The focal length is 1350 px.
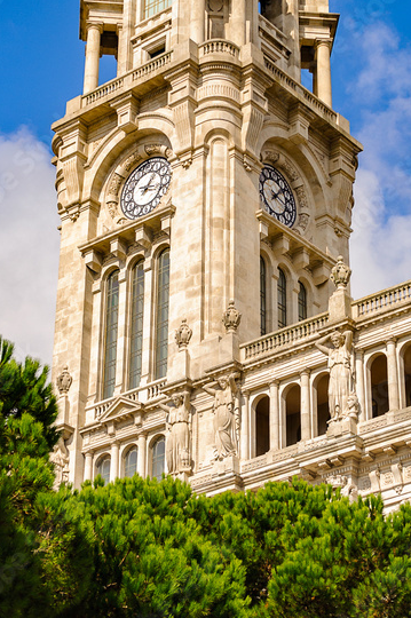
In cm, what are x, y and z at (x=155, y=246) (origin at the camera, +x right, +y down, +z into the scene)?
(-219, -272, 5875)

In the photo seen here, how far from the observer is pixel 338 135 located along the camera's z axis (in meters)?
63.8

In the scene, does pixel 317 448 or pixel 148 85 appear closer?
pixel 317 448

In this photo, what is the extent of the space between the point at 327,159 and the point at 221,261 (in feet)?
38.3

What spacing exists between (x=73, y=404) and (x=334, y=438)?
1637 cm

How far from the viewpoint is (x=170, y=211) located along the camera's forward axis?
190 ft

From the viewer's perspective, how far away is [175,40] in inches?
2471

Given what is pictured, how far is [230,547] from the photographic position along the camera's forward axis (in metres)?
29.4

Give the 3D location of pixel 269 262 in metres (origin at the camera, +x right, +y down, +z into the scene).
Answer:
(2.79, -2.02, 58.73)

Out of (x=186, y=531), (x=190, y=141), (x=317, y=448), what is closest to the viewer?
(x=186, y=531)

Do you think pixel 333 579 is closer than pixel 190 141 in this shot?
Yes

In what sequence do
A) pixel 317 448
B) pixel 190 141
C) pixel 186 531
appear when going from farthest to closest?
pixel 190 141, pixel 317 448, pixel 186 531

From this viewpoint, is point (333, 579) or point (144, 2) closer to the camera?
point (333, 579)

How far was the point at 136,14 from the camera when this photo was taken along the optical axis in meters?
67.9

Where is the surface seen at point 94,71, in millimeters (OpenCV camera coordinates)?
(-5568, -11887, 67233)

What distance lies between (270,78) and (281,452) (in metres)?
21.0

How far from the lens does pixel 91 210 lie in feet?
203

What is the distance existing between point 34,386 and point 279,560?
23.1 feet

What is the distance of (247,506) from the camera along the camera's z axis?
3073 centimetres

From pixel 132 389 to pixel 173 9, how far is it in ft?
64.7

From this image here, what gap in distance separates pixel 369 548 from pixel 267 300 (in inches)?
1176

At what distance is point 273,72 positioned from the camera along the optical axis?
61.4m

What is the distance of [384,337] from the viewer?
45442mm
